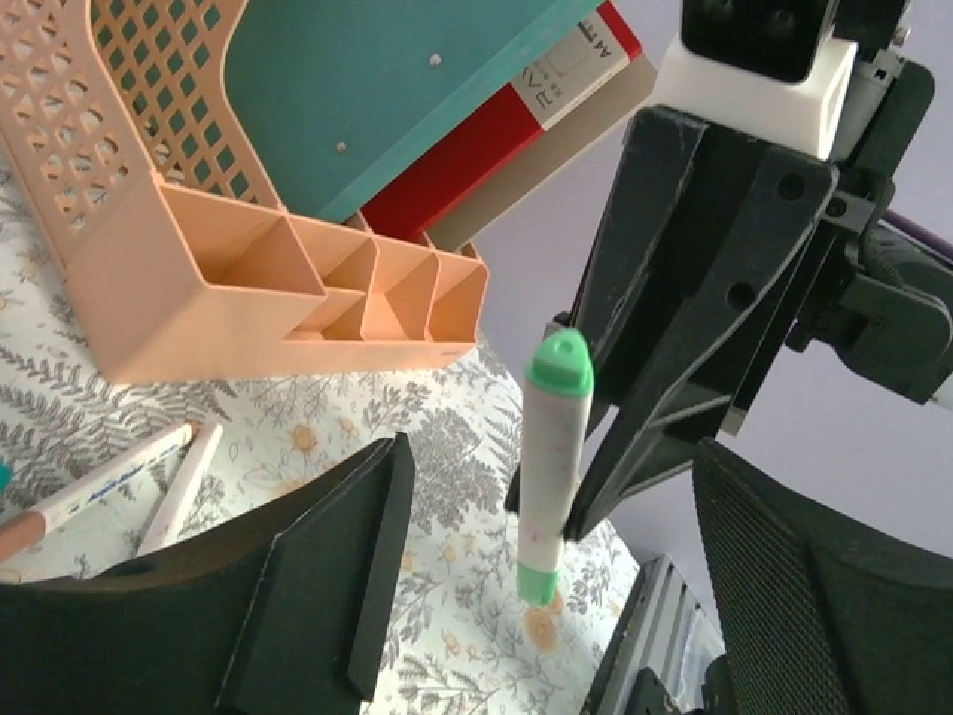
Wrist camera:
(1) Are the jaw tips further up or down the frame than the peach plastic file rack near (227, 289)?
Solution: The jaw tips are further down in the frame.
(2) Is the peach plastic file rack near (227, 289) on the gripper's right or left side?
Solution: Pretty sure it's left.
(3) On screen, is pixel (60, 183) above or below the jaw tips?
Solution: In the 2D image, pixel (60, 183) is above the jaw tips.
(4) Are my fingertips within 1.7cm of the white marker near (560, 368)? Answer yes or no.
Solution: No
